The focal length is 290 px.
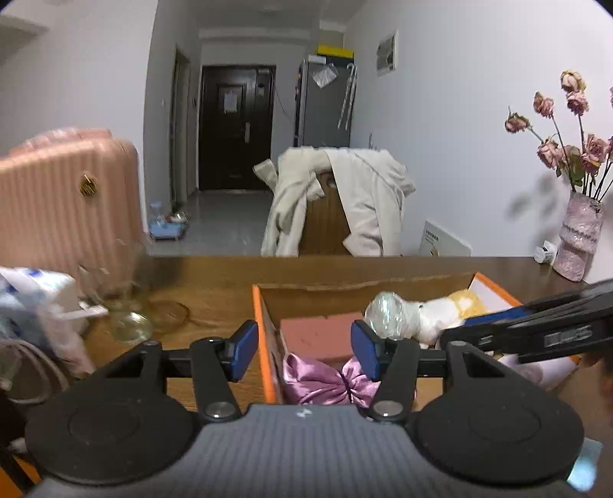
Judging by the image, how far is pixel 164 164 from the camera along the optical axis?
2.766 metres

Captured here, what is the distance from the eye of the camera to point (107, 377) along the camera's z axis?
6.5 centimetres

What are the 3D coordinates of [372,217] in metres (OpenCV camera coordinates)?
(0.248, -0.145, 1.037)

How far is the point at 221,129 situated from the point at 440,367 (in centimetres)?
464.6

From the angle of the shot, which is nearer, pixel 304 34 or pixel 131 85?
pixel 131 85

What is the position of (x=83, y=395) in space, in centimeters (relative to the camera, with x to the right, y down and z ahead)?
(-5.8, 3.6, 5.1)

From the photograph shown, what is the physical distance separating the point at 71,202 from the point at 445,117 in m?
1.554

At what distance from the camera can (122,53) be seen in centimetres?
164.0

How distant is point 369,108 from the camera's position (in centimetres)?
224.0

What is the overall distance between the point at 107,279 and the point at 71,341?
0.413ft

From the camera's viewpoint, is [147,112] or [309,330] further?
[147,112]

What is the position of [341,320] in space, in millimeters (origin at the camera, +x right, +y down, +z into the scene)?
(42, 74, 323)

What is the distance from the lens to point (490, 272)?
550mm

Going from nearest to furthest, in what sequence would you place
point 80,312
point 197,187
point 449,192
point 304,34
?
1. point 80,312
2. point 449,192
3. point 304,34
4. point 197,187

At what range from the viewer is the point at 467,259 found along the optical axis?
61.8 cm

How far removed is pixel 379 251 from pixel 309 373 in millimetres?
885

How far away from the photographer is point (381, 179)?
1.017 m

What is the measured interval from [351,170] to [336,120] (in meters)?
1.994

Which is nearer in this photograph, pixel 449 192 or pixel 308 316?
pixel 308 316

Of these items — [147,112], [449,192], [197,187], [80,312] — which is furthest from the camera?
[197,187]

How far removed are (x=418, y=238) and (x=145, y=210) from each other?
7.460 ft

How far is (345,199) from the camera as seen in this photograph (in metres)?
1.030

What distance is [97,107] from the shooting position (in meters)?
1.792
